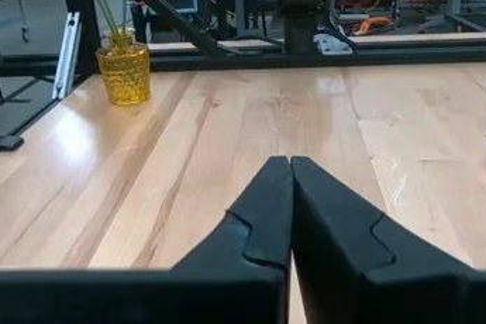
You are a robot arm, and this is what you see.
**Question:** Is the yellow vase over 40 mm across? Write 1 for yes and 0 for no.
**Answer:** 1

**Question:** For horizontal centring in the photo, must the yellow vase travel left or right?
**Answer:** Right.

